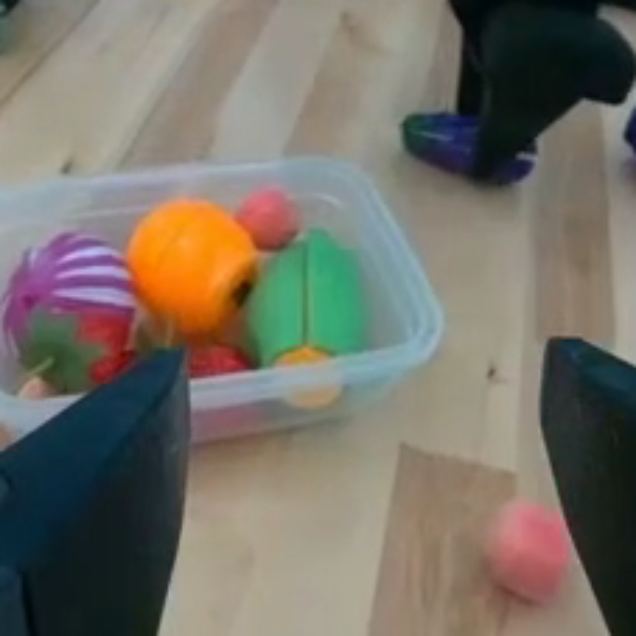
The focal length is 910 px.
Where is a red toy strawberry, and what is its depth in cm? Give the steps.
Position in the image: (79, 354)
Edge pixels: (21, 353), (133, 353)
Span in the image = 133 - 21 = 112 px
Physical span ≈ 3.9 cm
Depth = focal length × physical span / span in the image = 910 × 3.9 / 112 = 31.7 cm
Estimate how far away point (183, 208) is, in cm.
37.8
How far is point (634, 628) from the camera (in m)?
0.083
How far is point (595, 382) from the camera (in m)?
0.091
